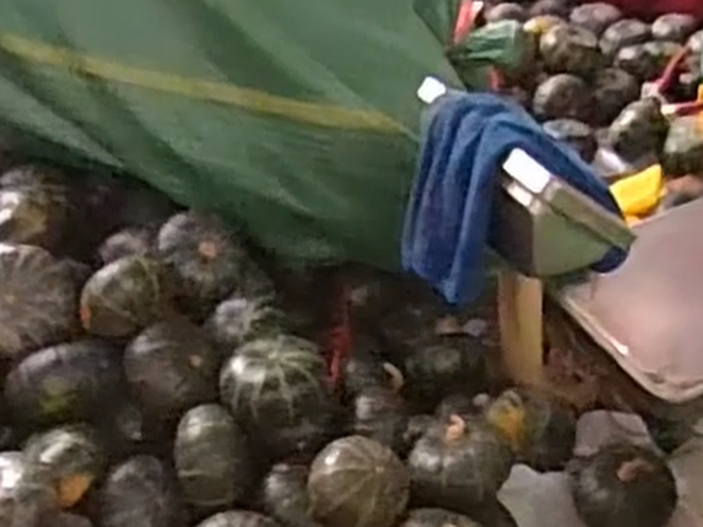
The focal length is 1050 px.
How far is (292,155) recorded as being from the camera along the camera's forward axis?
116.0 cm

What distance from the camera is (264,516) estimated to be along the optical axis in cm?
96.5

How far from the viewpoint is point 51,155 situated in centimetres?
128.4

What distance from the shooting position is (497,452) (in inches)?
39.43

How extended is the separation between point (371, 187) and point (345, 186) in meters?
0.028

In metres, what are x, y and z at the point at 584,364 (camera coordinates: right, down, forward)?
(0.274, 0.118, 1.202)

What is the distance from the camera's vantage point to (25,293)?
1.037 metres

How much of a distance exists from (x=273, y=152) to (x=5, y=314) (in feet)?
1.073

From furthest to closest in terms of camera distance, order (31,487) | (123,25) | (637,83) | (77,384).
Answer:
1. (637,83)
2. (123,25)
3. (77,384)
4. (31,487)

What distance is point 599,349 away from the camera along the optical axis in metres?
1.177

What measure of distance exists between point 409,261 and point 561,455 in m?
0.268

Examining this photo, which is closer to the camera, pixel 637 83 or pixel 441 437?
pixel 441 437

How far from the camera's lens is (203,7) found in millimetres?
1153

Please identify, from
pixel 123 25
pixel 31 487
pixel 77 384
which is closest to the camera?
pixel 31 487

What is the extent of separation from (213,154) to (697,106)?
37.08 inches

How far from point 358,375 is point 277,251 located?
164 mm

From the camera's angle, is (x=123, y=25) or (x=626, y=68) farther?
(x=626, y=68)

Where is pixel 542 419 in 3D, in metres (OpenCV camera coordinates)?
(0.202, 0.164, 1.083)

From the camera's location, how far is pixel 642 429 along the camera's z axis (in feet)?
3.687

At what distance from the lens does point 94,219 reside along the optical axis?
131.0 centimetres

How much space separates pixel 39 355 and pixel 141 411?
0.377 ft

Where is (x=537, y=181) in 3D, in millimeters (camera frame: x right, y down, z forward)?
(160, -69, 899)
